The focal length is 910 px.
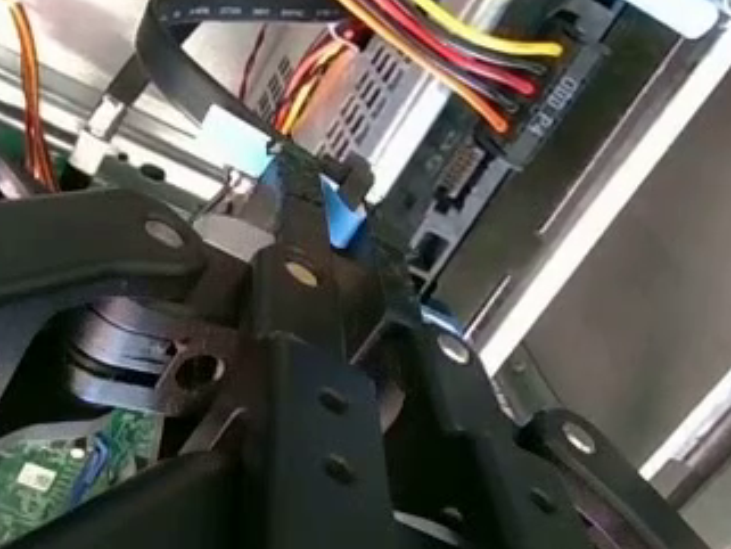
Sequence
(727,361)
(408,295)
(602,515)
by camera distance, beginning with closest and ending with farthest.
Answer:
(602,515)
(408,295)
(727,361)

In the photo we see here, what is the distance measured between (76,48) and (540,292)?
0.185 m

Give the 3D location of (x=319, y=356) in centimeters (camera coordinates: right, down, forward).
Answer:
(-0.5, 0.9, 9.9)

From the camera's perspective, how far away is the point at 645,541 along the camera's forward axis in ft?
0.353

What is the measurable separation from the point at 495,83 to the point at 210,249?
2.52 inches

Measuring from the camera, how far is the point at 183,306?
109mm

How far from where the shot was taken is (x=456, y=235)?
174mm

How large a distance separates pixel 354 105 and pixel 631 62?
0.202 ft

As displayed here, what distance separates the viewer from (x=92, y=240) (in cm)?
10.0

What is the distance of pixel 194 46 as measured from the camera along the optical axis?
295 mm

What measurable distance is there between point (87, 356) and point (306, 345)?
2.7 cm

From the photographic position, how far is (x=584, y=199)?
0.178m

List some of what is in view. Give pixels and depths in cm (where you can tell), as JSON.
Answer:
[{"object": "flat black wire", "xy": [215, 7]}, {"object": "black plug", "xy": [531, 110], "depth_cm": 15.5}]

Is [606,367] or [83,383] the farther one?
[606,367]

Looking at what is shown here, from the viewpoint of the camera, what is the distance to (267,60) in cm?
28.2

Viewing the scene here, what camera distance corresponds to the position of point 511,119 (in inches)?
6.25

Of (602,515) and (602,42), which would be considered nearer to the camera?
(602,515)

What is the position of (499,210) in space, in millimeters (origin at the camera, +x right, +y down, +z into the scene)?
(25, -12, 175)
